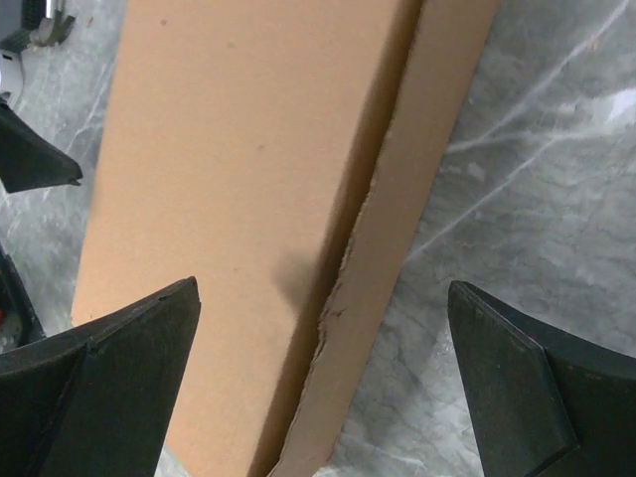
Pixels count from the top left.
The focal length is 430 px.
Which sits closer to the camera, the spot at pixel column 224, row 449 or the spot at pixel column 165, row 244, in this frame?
spot at pixel column 224, row 449
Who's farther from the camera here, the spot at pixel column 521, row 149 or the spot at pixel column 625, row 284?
spot at pixel column 521, row 149
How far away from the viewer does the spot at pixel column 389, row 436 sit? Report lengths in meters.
0.207
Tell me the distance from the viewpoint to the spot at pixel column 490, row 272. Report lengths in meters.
0.176
